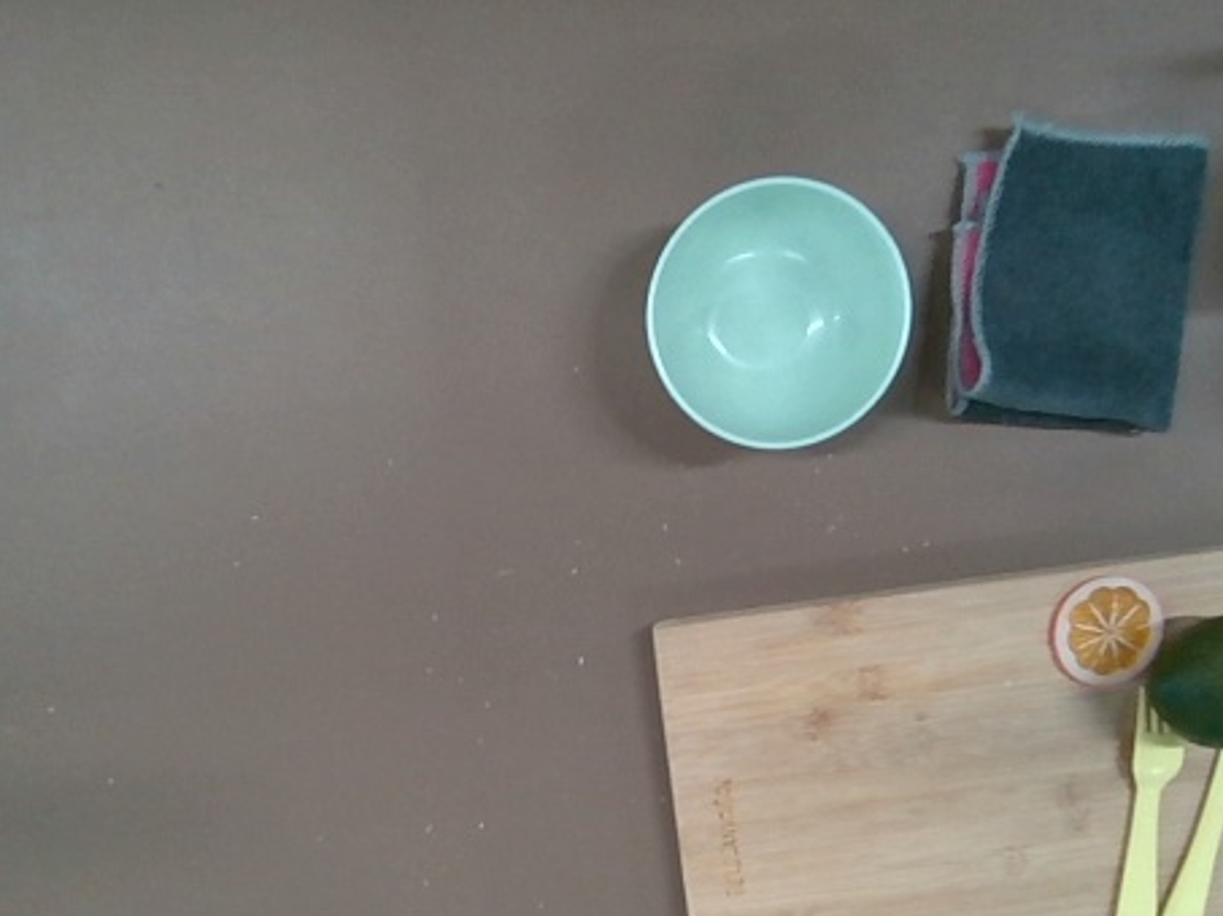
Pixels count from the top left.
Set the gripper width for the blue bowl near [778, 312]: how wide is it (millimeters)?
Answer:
120 mm
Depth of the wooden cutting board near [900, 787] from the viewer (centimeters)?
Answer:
55.5 cm
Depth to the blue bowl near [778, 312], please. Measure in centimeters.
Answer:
51.1 cm
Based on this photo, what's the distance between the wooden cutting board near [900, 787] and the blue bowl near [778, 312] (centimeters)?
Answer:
25.6 cm
